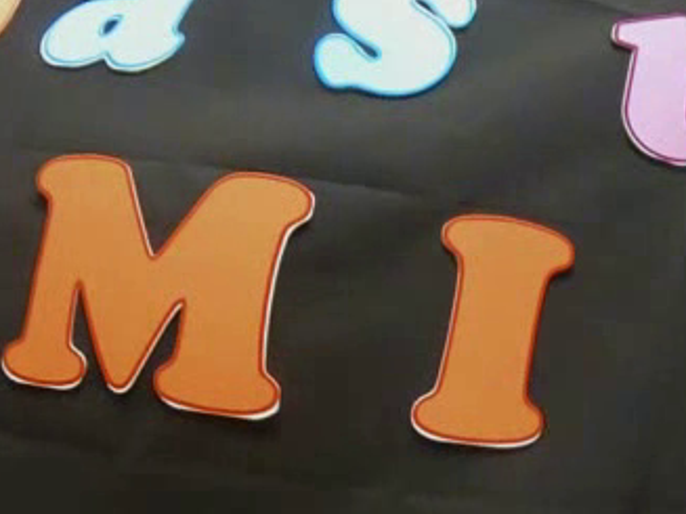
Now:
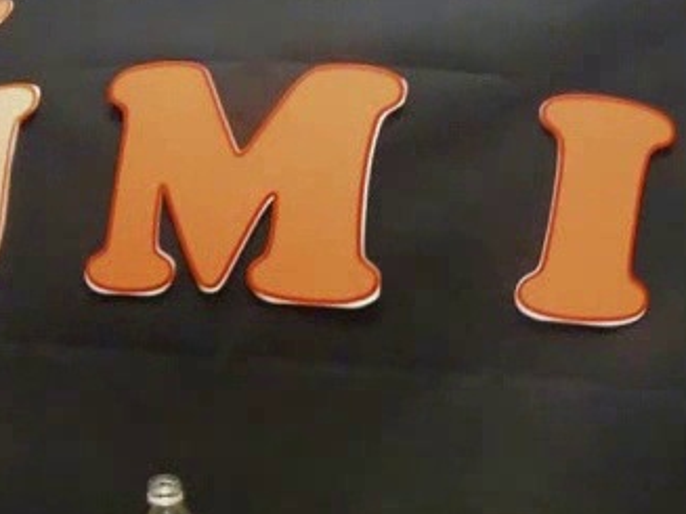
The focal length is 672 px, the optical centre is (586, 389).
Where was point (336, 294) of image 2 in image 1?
[237, 405]
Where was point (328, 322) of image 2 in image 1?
[229, 430]
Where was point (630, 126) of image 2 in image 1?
[530, 249]
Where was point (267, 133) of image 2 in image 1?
[180, 239]
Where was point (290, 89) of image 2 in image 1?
[204, 195]
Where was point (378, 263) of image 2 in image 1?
[278, 377]
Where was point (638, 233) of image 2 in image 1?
[534, 357]
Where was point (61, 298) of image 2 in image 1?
out of view
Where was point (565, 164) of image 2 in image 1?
[464, 286]
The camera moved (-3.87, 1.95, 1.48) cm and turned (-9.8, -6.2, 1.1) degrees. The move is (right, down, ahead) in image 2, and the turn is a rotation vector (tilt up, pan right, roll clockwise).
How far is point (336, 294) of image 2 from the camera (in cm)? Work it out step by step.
In image 1: (237, 405)
Lens distortion: too large to triangulate
Depth ≈ 64.4 cm
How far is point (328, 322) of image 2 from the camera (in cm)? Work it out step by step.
In image 1: (229, 430)
Lens distortion: too large to triangulate
Depth ≈ 65.0 cm
